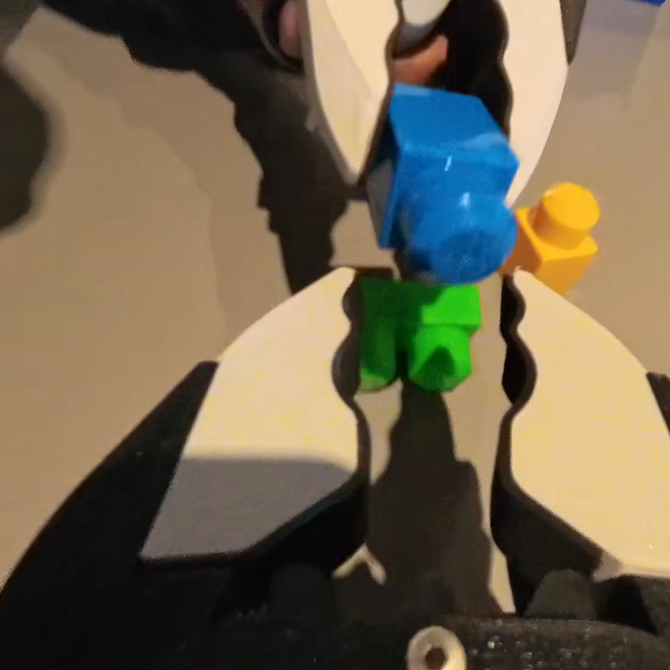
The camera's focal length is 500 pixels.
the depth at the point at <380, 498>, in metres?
Its depth is about 0.194 metres.

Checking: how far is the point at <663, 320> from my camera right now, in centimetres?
Approximately 24.0 centimetres.

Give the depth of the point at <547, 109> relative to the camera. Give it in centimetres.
The point at <547, 109> sits about 13.6 centimetres away.

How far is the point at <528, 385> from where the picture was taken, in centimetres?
The point at <528, 385> sits about 8.3 centimetres away.

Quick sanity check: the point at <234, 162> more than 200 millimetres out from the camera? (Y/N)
Y.

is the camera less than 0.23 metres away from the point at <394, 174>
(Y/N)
Y.

